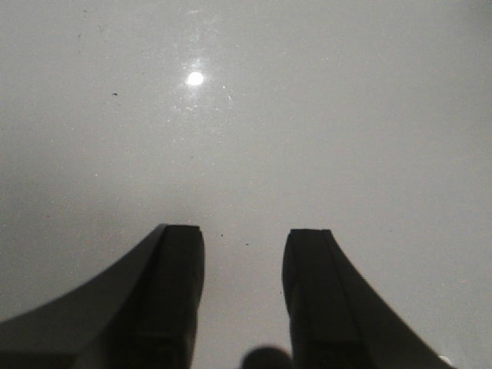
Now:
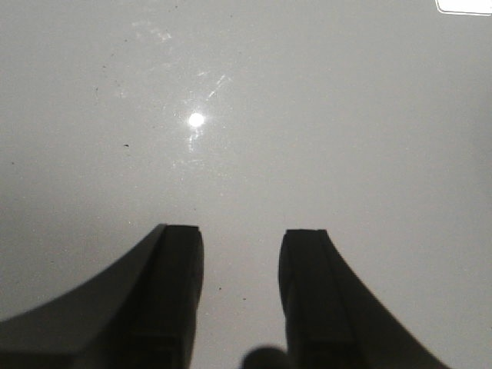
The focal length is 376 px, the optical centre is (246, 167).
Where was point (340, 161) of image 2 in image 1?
[342, 104]
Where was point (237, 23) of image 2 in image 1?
out of view
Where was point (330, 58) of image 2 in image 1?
out of view
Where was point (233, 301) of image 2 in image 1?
[234, 252]
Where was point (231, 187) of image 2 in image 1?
[227, 136]
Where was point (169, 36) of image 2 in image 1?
out of view
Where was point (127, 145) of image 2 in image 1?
[115, 95]
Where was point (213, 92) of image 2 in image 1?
[204, 35]
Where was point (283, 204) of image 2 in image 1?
[283, 152]
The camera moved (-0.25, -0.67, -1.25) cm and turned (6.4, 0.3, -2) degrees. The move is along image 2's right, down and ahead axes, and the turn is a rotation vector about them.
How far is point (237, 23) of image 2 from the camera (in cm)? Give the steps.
Match in image 1: out of view, so can't triangulate
Estimated depth ≈ 31.7 cm
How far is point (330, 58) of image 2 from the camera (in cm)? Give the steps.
Match in image 1: out of view, so can't triangulate
Estimated depth ≈ 30.8 cm
